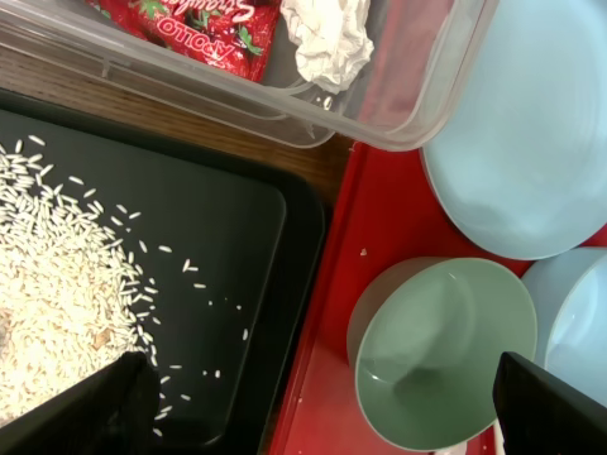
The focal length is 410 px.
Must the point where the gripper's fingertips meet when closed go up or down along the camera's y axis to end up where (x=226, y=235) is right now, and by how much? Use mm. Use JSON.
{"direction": "up", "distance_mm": 30}

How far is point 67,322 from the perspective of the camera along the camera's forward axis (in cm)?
21.3

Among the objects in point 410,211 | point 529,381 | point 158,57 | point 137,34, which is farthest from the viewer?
point 410,211

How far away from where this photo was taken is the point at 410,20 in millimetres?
198

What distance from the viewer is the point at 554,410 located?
0.068m

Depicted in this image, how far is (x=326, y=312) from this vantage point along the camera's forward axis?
0.253 m

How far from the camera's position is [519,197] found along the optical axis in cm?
26.9

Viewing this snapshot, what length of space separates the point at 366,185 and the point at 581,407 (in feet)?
0.609

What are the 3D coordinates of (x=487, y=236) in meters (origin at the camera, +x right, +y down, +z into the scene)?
(0.119, 0.006, 0.259)

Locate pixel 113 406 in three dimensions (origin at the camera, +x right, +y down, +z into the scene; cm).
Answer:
(-3.6, 3.4, 7.9)

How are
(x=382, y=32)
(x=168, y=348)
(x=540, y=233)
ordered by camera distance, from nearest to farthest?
(x=382, y=32)
(x=168, y=348)
(x=540, y=233)

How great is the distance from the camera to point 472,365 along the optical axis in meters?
0.274

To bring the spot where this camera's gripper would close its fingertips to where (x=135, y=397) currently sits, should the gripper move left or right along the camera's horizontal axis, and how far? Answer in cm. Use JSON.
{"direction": "left", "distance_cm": 4.0}

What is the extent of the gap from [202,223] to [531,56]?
226 millimetres

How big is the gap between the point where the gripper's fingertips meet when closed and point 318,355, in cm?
16.9

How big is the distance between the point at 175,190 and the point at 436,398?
0.690 feet

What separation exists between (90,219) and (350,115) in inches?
5.58

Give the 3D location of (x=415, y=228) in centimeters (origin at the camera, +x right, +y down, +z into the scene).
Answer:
(7.1, 0.0, 25.6)

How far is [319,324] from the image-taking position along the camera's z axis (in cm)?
25.2

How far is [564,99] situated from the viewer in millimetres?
262

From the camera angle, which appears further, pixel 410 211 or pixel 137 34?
pixel 410 211

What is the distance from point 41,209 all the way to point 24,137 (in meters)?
0.034

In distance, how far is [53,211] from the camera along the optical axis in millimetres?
203

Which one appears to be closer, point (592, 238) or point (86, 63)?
point (86, 63)

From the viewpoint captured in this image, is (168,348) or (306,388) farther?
(306,388)

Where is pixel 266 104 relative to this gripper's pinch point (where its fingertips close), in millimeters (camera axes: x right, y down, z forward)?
(-15, -69, 23)

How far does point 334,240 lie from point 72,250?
0.135 m
